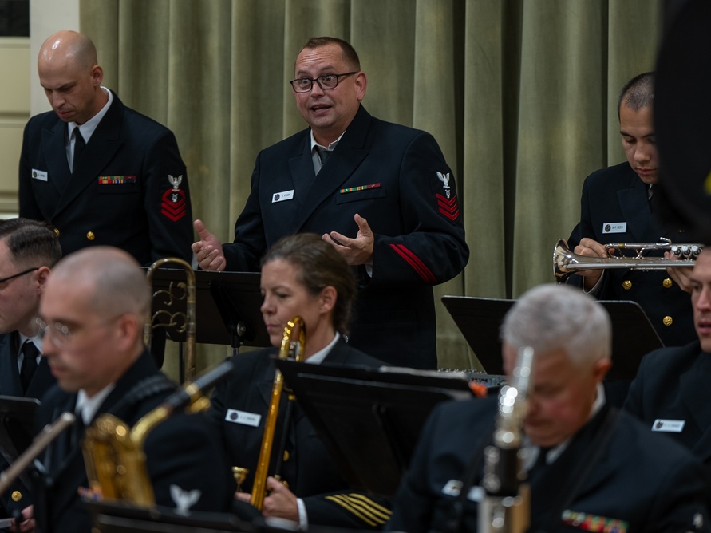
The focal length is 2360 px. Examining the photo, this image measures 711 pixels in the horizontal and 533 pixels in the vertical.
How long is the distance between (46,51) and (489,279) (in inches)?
86.1

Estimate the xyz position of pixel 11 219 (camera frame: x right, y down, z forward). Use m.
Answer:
(-1.03, -0.14, 7.09)

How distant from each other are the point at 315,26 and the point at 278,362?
5374mm

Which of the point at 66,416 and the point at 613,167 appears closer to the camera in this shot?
the point at 66,416

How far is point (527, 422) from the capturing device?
424 centimetres

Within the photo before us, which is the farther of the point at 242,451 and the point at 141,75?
the point at 141,75

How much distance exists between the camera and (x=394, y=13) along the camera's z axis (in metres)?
10.0

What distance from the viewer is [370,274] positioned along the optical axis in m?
7.45

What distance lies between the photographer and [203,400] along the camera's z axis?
431 cm

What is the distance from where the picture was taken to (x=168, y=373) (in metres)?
10.8

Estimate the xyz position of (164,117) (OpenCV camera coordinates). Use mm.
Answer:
(-881, -688, 10919)

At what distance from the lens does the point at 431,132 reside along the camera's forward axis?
31.8 feet

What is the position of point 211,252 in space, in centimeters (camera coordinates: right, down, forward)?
(-47, -5, 765)

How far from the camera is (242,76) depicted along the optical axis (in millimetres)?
10506

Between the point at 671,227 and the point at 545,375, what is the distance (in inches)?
44.4

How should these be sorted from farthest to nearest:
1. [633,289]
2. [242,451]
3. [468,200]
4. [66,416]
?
[468,200], [633,289], [242,451], [66,416]

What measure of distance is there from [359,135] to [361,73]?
0.75ft

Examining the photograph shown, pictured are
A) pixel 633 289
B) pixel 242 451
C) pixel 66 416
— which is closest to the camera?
pixel 66 416

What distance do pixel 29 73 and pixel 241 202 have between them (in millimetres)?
1498

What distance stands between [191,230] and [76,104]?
66cm

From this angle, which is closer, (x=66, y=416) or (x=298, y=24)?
(x=66, y=416)

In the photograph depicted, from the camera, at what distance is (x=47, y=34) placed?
440 inches

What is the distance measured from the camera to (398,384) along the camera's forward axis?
484cm
